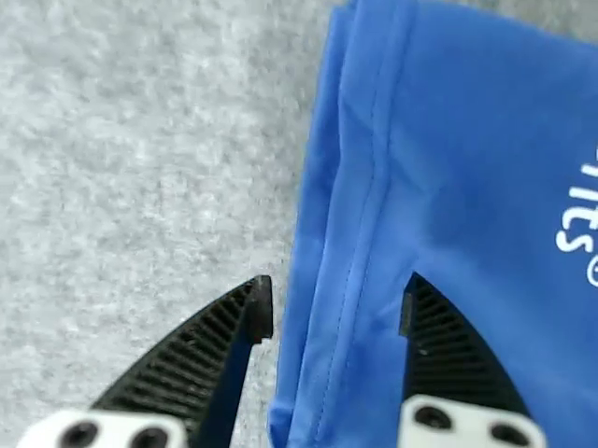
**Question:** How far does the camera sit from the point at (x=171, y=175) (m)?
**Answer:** 0.174 m

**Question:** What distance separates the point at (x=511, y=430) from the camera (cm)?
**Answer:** 7.3 cm

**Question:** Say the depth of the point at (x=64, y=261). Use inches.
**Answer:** 7.5 in

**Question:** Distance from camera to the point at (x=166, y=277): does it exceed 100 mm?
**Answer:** yes

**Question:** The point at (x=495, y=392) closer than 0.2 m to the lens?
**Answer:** yes

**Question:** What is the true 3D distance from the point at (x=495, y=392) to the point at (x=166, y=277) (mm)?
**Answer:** 142 mm

